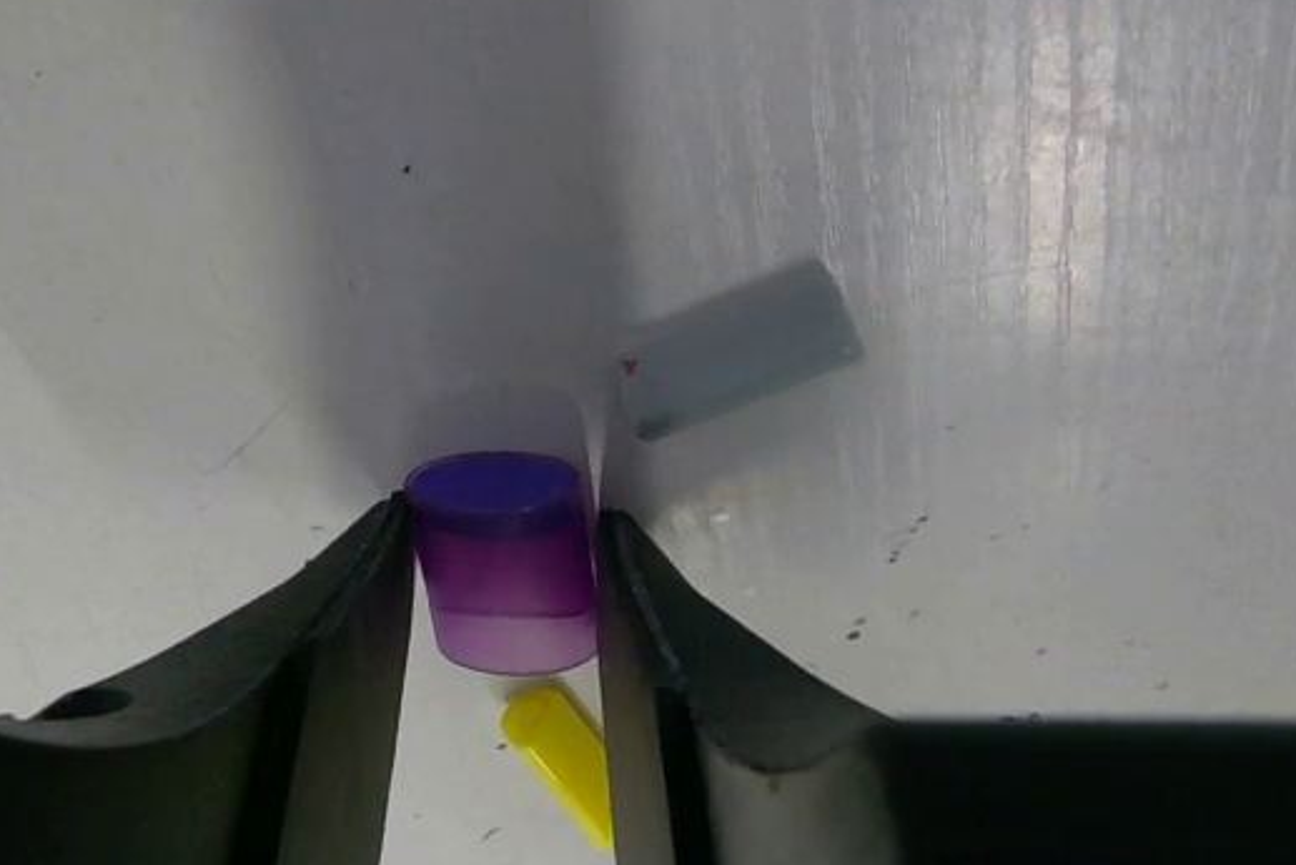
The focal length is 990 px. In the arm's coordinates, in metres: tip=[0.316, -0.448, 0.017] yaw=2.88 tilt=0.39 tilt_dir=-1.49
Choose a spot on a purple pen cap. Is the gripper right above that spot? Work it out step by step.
Purple pen cap: pixel (502, 520)
Spot straight below the gripper: (506, 529)
Gap right in the image ≈ 0.002 m
Gap up in the image ≈ 0.010 m
Image right, in the arm's axes = (cos(yaw), sin(yaw)) = (cos(2.88), sin(2.88)) = (-0.966, 0.259)
Image up, in the arm's axes = (-sin(yaw), cos(yaw)) = (-0.259, -0.966)
Move = gap right × image right + gap up × image up = 0.002 × (-0.966, 0.259) + 0.010 × (-0.259, -0.966) = (-0.005, -0.009) m
New position = tip + move = (0.316, -0.448) + (-0.005, -0.009) = (0.311, -0.457) m
Length of the move = √((-0.005)² + (-0.009)²) = 0.010 m
Lined up (within 0.02 m)? 0.010 < 0.02, so yes
